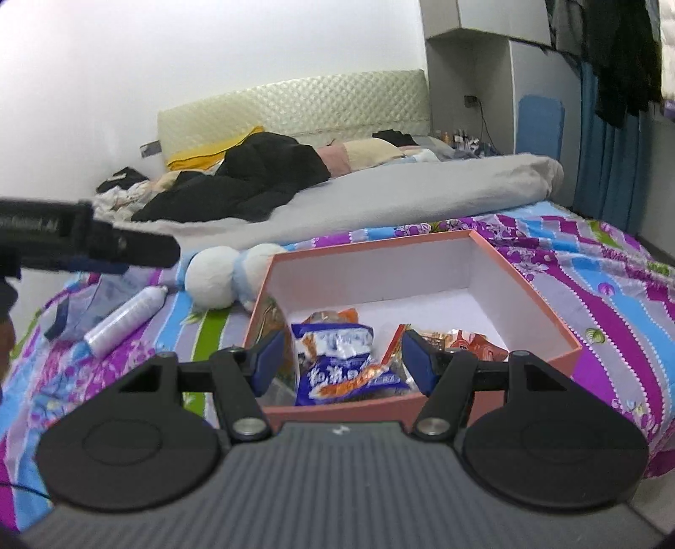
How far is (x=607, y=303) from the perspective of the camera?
1.314 feet

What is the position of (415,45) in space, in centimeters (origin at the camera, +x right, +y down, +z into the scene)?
(50.7, -149.8, 176.1)

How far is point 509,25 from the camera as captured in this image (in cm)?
128.0

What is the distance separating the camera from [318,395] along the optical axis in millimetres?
306

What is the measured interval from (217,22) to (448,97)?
1.679 meters

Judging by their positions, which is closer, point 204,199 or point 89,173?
point 204,199

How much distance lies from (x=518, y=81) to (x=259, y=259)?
1.904 metres

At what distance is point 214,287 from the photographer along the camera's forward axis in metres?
0.534

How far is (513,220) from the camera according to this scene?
681mm

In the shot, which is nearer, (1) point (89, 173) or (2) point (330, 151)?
(2) point (330, 151)

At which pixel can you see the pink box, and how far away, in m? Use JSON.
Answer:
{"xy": [514, 301], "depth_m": 0.369}

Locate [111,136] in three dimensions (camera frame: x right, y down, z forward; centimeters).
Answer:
(-167.8, -90.6, 168.0)

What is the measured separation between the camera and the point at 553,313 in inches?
10.94

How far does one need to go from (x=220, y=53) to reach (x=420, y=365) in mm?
2214

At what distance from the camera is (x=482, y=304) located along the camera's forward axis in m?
0.479

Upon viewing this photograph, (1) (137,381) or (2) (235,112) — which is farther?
(2) (235,112)

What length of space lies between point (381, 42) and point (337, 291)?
1.954 metres

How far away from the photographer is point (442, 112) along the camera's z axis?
1.947 meters
